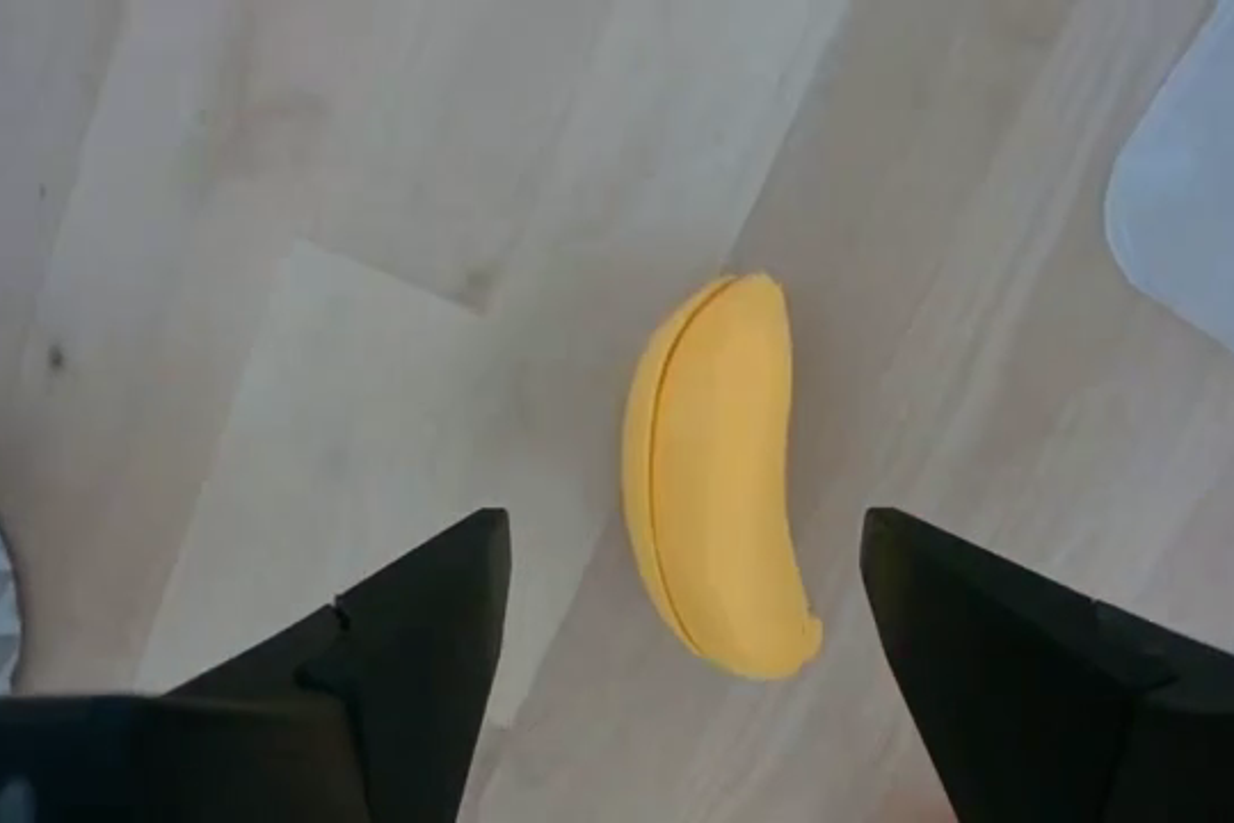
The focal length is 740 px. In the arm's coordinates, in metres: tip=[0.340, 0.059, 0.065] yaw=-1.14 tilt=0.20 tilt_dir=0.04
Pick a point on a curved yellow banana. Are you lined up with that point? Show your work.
Curved yellow banana: pixel (707, 410)
Where the gripper would land: (660, 481)
Offset right in the image ≈ 0.009 m
Offset up in the image ≈ 0.015 m
Image right, in the arm's axes = (cos(yaw), sin(yaw)) = (cos(-1.14), sin(-1.14)) = (0.418, -0.909)
Image up, in the arm's axes = (-sin(yaw), cos(yaw)) = (0.909, 0.418)
Move = offset right · image right + offset up · image up = 0.009 · (0.418, -0.909) + 0.015 · (0.909, 0.418) = (0.017, -0.002) m
Target = tip + move = (0.340, 0.059) + (0.017, -0.002) = (0.357, 0.057) m
Length of the move = √(0.017² + (-0.002)²) = 0.017 m
Lined up (within 0.02 m)? 0.017 < 0.02, so yes
